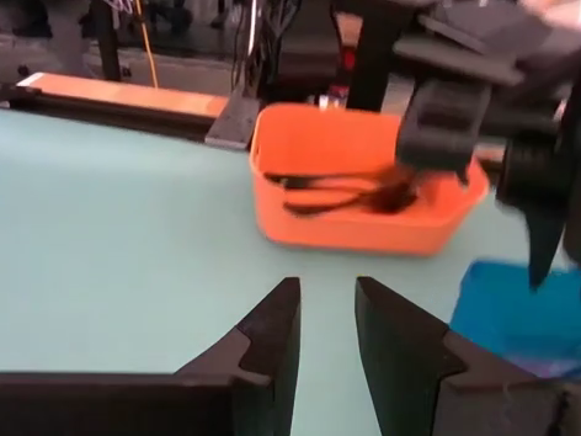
What distance is there between pixel [542, 202] and pixel [266, 42]? (in mm) Tell me briefly.
That's roughly 332 mm.

Is pixel [398, 255] out past 540 mm from the camera?
No.

What distance is there between pixel [398, 255] and pixel [54, 122]? (in mm) Tell me briefly.
Looks like 409 mm.

Depth reading at pixel [542, 202]? (in mm) Tell me briefly.
The camera is 175 mm from pixel [542, 202].

Estimate the camera's range to pixel [300, 160]. (in mm) Tell me briefly.
Maybe 439 mm.

